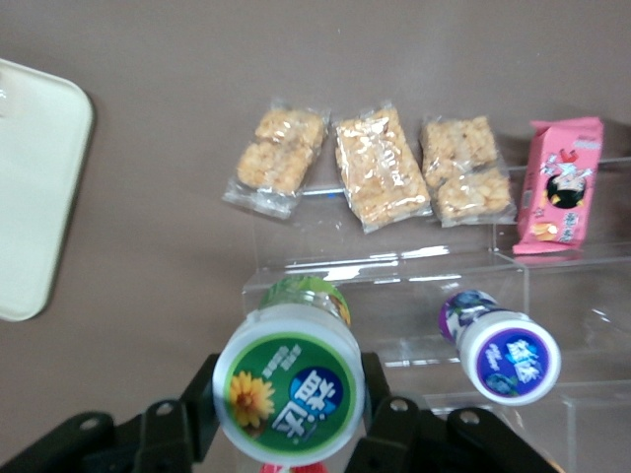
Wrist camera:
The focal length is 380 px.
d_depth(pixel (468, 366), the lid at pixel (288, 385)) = 10 centimeters
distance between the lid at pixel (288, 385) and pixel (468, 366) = 15 centimeters
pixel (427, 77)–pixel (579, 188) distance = 18 centimeters
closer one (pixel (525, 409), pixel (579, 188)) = Pixel (579, 188)
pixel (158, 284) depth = 41 centimeters
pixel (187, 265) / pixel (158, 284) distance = 4 centimeters
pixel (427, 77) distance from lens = 38 centimeters
